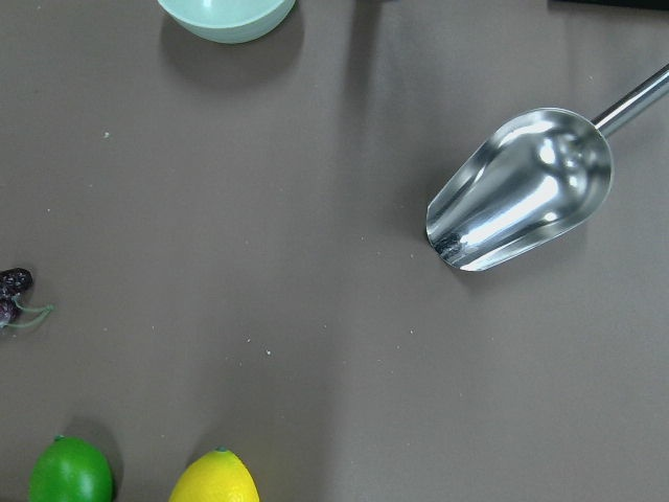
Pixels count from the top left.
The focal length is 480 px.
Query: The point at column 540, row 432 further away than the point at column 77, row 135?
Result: No.
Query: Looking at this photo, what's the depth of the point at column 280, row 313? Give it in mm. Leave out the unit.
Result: 402
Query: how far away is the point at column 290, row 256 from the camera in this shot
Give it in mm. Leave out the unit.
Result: 411
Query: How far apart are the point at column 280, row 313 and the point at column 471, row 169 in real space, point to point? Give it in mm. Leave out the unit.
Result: 195
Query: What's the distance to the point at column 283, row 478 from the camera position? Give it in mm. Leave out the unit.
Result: 380
